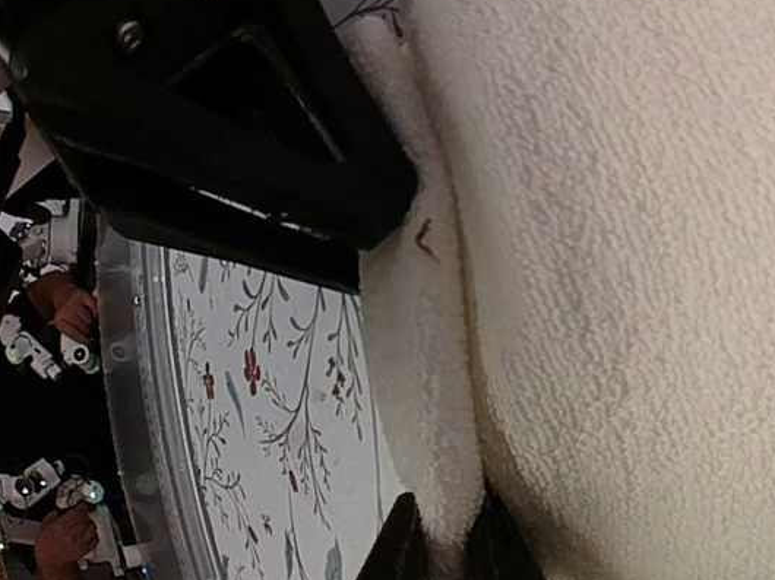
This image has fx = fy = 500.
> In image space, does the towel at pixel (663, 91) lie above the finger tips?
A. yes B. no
A.
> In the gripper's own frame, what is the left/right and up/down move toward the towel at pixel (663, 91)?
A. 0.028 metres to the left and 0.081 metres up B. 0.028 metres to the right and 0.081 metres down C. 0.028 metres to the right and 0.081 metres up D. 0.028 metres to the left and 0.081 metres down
C.
